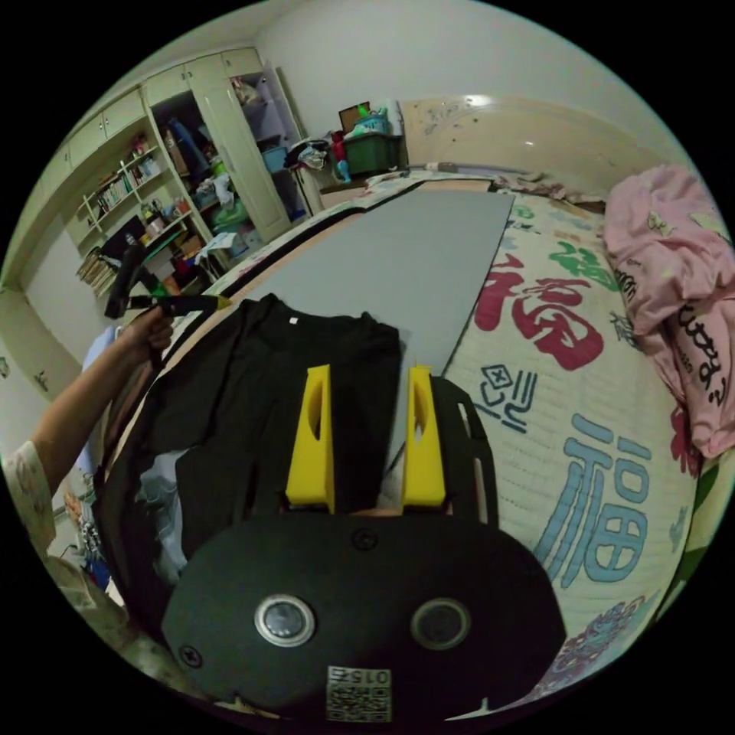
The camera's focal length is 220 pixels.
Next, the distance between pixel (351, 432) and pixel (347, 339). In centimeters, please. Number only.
12.0
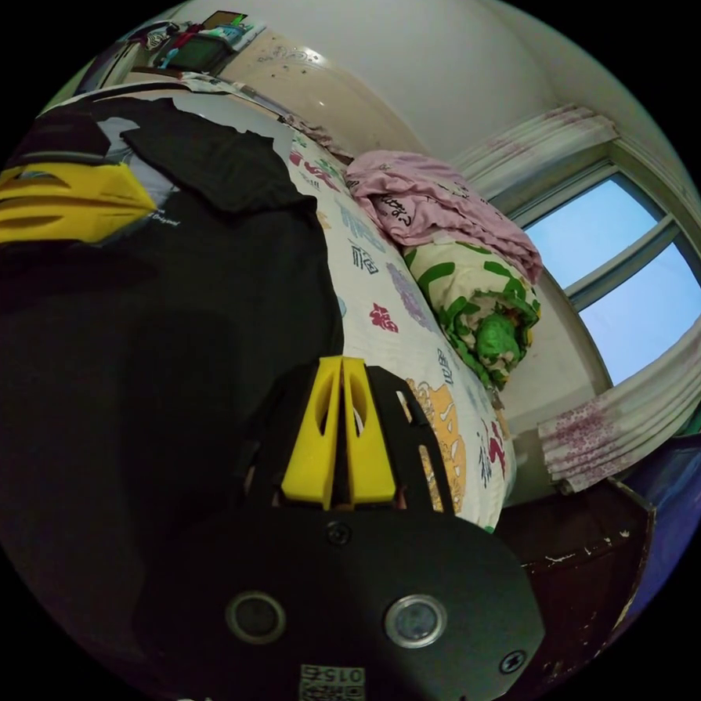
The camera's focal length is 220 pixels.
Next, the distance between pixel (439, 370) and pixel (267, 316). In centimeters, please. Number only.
31.3
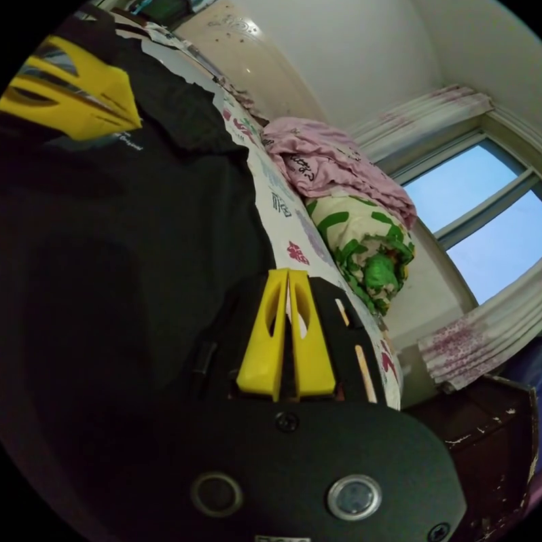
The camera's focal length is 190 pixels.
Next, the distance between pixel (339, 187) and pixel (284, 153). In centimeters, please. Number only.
27.9
